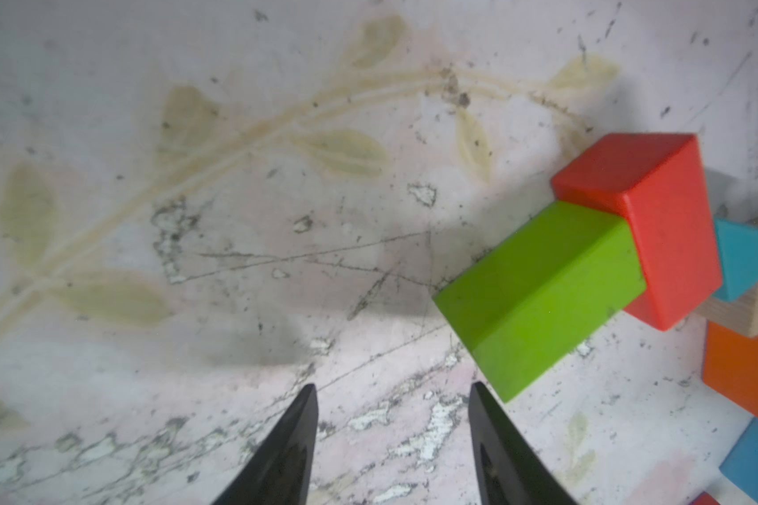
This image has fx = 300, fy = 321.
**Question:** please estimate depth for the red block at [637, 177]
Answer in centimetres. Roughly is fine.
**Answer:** 9 cm

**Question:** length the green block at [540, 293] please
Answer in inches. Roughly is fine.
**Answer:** 2 in

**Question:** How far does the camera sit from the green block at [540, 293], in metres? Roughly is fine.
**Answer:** 0.09 m

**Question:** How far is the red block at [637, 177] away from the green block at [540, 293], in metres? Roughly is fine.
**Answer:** 0.04 m

